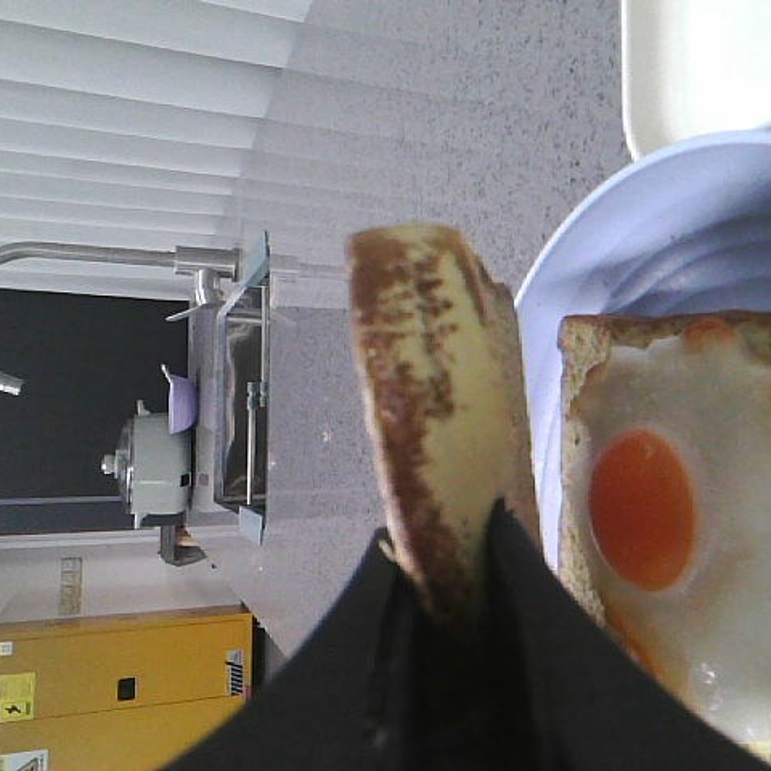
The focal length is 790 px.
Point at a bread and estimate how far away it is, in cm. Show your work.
Position in the image: (437, 357)
Endpoints: (420, 225), (473, 619)
Size in the image = √((473 - 420)² + (619 - 225)²) = 398 px
True size ≈ 5.4 cm
Distance from the camera = focal length × true size / size in the image = 790 × 5.4 / 398 = 10.7 cm
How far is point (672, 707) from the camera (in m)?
0.07
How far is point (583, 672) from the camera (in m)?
0.07
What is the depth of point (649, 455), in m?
0.19
